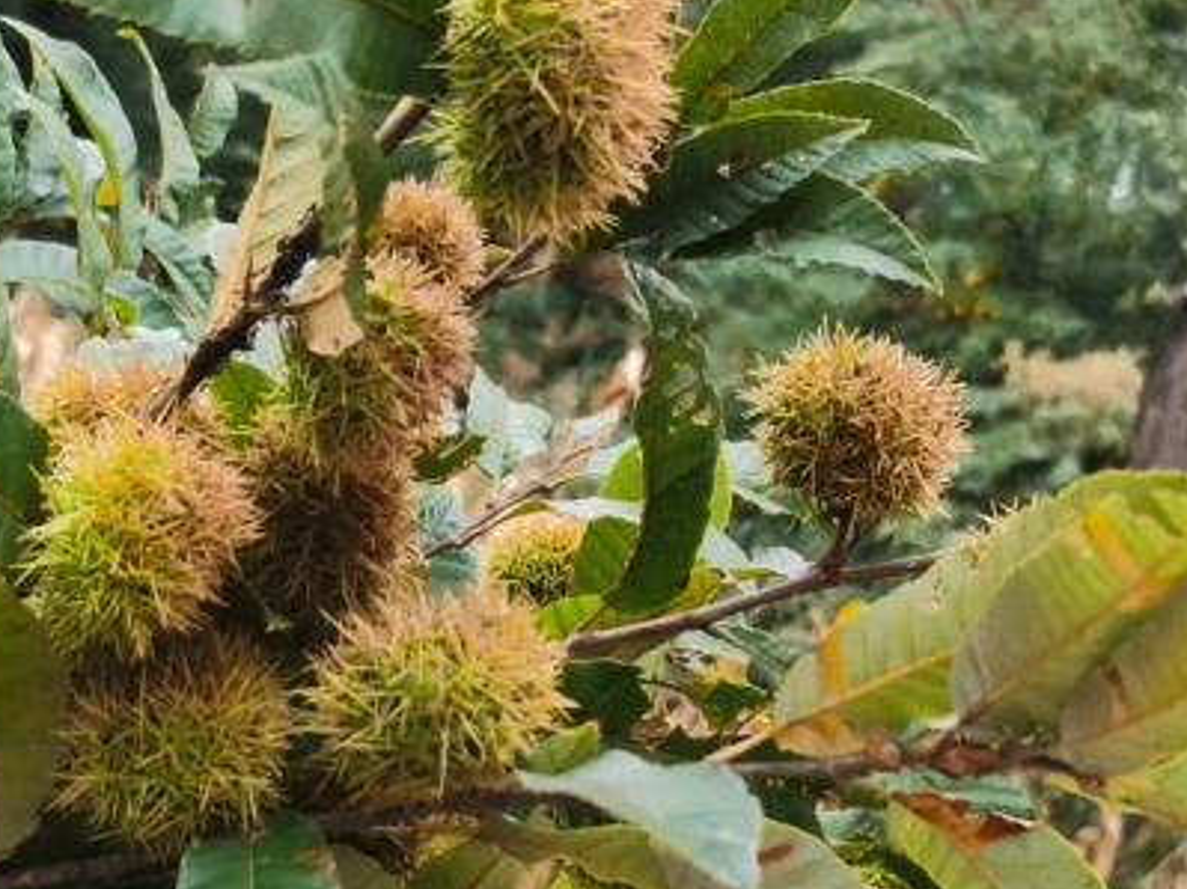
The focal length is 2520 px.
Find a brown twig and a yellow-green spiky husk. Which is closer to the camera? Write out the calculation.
Brown twig: at (742, 605), depth ≈ 60.5 cm
Yellow-green spiky husk: at (432, 697), depth ≈ 51.6 cm
Comparison: 51.6 < 60.5
Answer: yellow-green spiky husk
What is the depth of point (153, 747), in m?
0.55
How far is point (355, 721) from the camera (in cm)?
53.5
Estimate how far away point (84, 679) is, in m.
0.57
